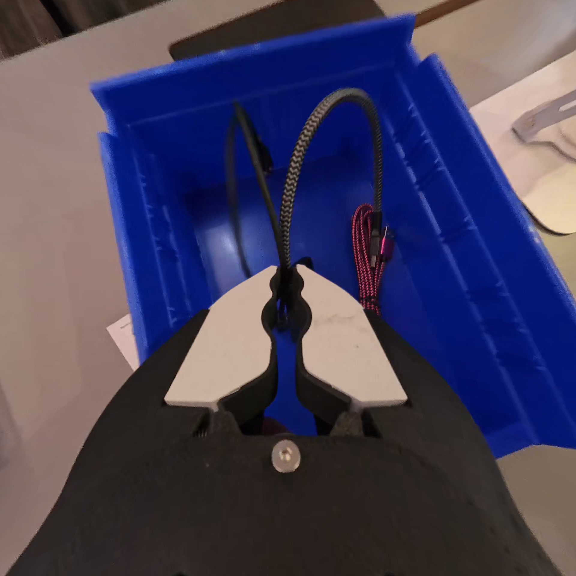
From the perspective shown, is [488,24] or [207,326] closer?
[207,326]

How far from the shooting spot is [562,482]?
19.9 cm

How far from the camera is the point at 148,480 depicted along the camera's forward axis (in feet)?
0.149

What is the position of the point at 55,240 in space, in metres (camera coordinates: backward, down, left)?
(-0.229, -0.045, 0.221)

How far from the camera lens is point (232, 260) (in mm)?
228

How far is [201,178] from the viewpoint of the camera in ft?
0.752

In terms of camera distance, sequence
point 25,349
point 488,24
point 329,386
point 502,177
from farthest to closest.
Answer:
point 488,24 → point 25,349 → point 502,177 → point 329,386

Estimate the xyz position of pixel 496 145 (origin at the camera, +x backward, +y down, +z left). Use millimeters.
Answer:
(-258, -152, -222)

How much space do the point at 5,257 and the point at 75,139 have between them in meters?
0.136

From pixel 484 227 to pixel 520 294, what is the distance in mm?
46

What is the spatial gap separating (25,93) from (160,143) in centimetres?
22.3

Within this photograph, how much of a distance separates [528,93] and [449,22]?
0.427 feet

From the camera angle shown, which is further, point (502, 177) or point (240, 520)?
point (502, 177)

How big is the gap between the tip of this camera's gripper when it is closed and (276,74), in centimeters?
14.1

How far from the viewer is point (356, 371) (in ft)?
0.231

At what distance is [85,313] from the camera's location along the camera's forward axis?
21.7cm

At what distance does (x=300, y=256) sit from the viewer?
0.230m

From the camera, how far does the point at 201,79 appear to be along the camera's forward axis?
0.157 m

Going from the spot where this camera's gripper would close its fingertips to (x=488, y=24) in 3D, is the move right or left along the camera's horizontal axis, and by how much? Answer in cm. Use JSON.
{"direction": "right", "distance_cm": 24.6}

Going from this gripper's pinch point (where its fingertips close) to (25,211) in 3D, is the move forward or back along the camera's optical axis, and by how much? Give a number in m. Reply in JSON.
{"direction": "forward", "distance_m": 0.091}

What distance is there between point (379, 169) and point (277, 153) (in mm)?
103

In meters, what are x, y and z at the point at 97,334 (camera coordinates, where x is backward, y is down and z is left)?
(-0.213, 0.041, 0.169)

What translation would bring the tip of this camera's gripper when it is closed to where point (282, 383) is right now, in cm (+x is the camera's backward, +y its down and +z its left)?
(-6.6, 9.3, 0.4)

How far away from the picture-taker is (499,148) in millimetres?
257

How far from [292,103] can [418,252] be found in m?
0.159

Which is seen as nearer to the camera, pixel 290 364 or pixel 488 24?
pixel 290 364

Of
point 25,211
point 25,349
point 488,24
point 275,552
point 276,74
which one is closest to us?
point 275,552
